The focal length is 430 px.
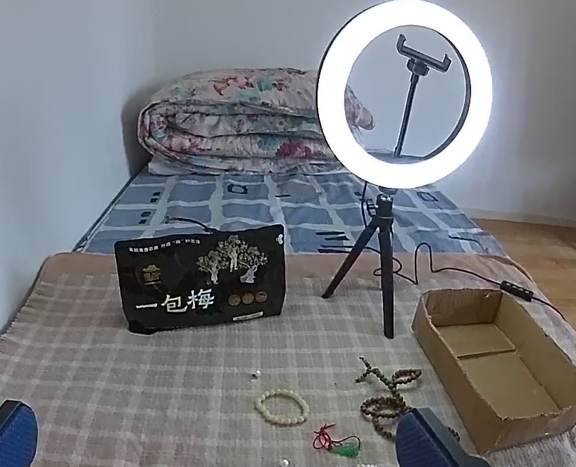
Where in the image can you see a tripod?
(405,94)

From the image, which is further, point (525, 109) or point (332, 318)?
point (525, 109)

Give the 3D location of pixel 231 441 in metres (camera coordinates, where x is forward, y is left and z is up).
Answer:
(0.425, 0.056, -0.222)

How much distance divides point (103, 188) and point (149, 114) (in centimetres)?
30.5

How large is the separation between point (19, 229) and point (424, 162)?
0.647m

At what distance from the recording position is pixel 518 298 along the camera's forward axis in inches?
29.21

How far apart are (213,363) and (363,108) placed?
42.22 inches

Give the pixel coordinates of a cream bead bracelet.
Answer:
(282, 407)

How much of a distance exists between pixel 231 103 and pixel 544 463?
3.927ft

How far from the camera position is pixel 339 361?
563 mm

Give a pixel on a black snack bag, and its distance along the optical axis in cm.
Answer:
[201,277], 59.2 cm

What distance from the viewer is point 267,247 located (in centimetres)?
60.9

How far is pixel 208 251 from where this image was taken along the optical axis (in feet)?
1.914

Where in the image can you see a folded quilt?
(232, 122)

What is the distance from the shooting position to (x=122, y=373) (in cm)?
50.4

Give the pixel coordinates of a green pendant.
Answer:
(348, 449)

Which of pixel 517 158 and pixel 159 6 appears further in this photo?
pixel 517 158

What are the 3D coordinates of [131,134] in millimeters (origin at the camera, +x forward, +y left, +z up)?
(1357, 508, 340)

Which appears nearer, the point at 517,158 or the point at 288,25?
the point at 288,25

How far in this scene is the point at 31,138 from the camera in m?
0.668

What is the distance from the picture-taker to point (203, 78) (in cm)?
130.8

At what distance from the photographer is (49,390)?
1.493 ft
